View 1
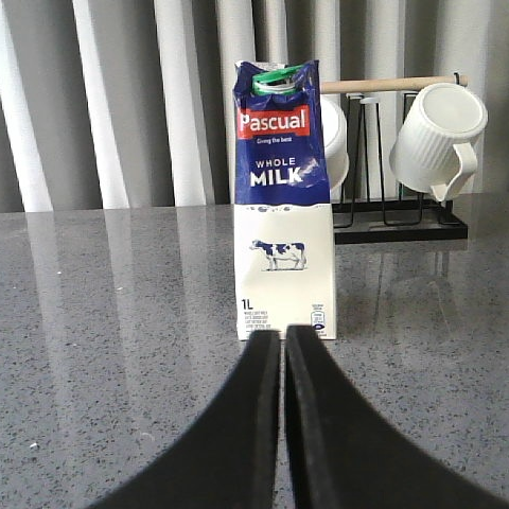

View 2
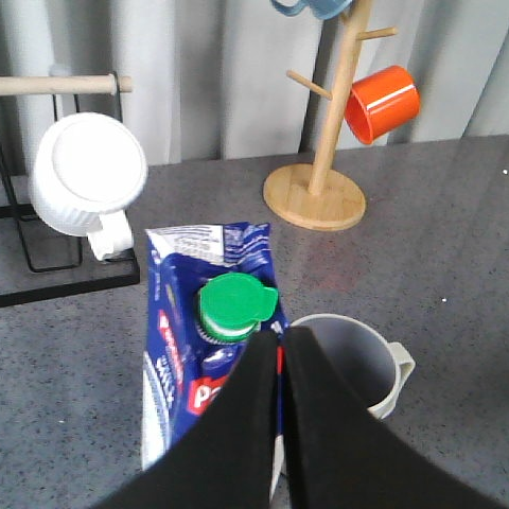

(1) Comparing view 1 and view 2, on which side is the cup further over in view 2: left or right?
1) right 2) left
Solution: 2)
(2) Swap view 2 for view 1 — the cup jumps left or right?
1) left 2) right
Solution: 2)
